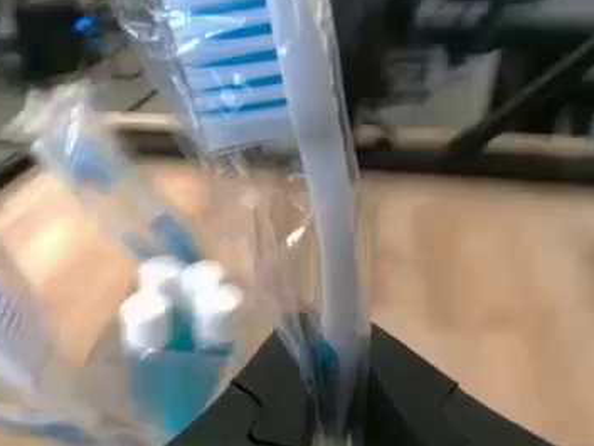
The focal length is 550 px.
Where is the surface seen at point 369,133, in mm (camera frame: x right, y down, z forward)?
(84, -104, 649)

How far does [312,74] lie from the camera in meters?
0.084

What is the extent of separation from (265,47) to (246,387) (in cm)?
5.1

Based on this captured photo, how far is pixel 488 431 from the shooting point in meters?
0.062

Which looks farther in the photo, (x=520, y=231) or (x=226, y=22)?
(x=520, y=231)

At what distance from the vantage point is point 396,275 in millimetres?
471

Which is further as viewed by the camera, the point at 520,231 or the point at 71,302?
the point at 520,231

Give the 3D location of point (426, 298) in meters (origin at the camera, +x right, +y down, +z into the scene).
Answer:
(0.103, 0.061, 0.438)

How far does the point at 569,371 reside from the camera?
1.205ft

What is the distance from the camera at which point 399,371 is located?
0.261 feet

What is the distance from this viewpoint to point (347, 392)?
0.088 meters

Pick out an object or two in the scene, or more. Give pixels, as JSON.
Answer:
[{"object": "clear wrapper", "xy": [241, 54]}]

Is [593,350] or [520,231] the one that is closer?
[593,350]

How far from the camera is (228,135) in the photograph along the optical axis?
3.51 inches

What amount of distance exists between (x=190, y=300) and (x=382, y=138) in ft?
1.494

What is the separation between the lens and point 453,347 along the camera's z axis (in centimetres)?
38.5

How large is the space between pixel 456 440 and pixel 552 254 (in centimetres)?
50.1

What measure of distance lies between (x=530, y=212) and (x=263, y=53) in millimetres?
568
